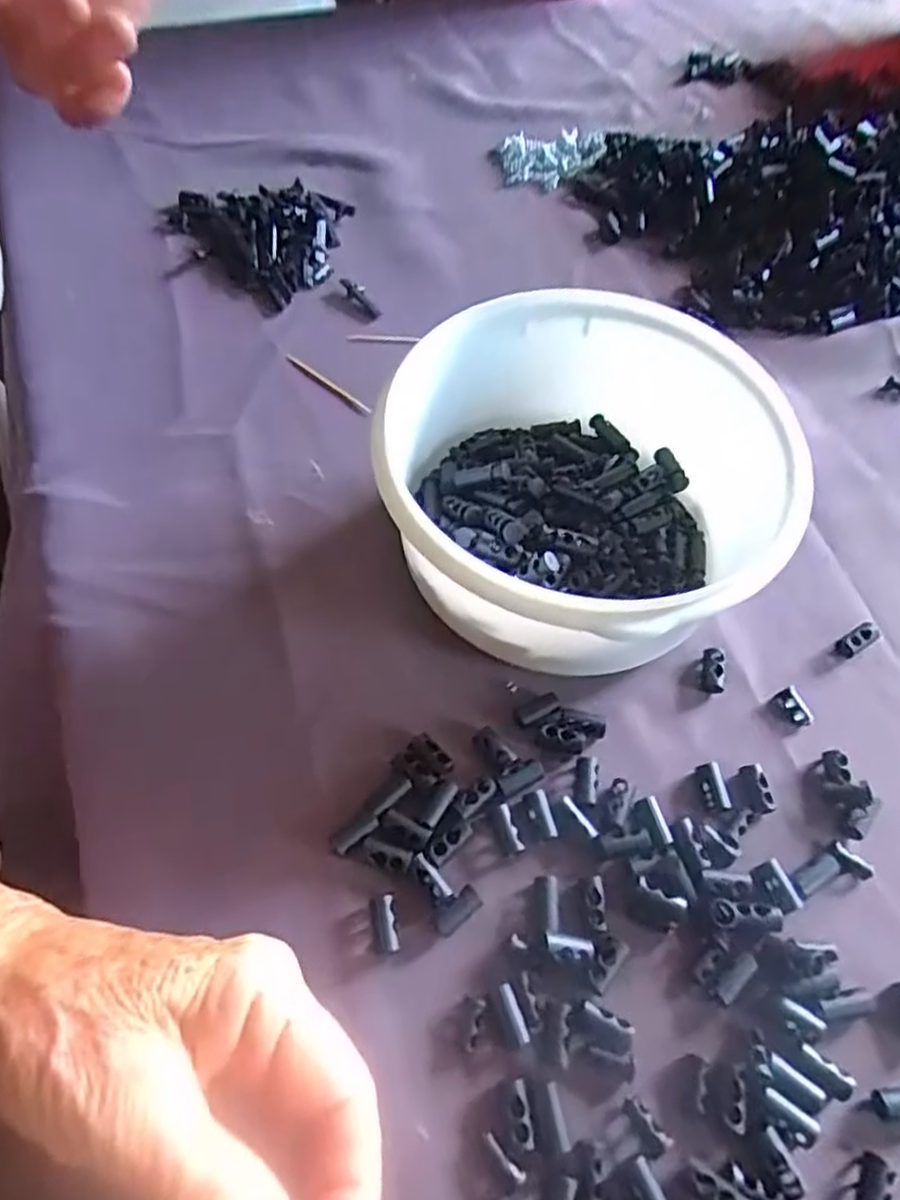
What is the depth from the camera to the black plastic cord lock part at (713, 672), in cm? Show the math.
Edge pixels: (712, 647), (711, 696)
True size across the view ≈ 2.0 cm
Size in the image = √((712 - 711)² + (696 - 647)²) = 49 px
Focal length ≈ 710 px
Distance from the camera = focal length · true size / size in the image = 710 · 2.0 / 49 = 29.0 cm
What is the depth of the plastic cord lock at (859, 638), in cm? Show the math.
Edge pixels: (834, 656), (877, 626)
True size across the view ≈ 2.3 cm
Size in the image = √((877 - 834)² + (656 - 626)²) = 52 px
Distance from the camera = focal length · true size / size in the image = 710 · 2.3 / 52 = 31.4 cm
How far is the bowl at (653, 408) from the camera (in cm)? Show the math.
Edge pixels: (374, 481), (815, 481)
True size across the view ≈ 18.4 cm
Size in the image = 815 - 374 = 441 px
Distance from the camera = focal length · true size / size in the image = 710 · 18.4 / 441 = 29.6 cm
